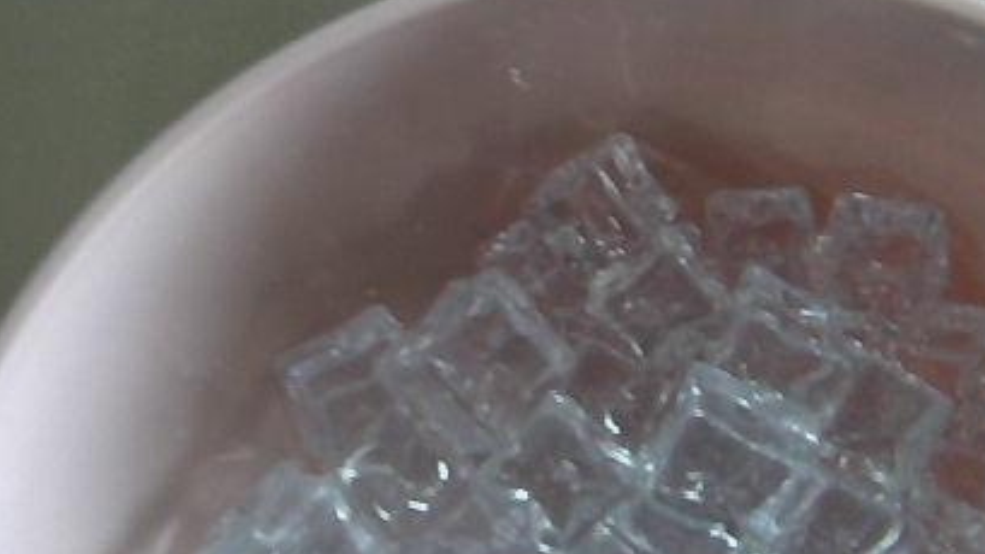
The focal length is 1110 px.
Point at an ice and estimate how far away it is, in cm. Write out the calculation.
Position in the image: (762, 225)
Edges: (704, 236), (812, 236)
Apparent size = 812 - 704 = 108 px
Real size ≈ 1.9 cm
Depth = focal length × real size / apparent size = 1110 × 1.9 / 108 = 19.5 cm
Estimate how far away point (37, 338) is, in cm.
15.0
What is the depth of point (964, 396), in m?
0.19
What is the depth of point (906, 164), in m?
0.18
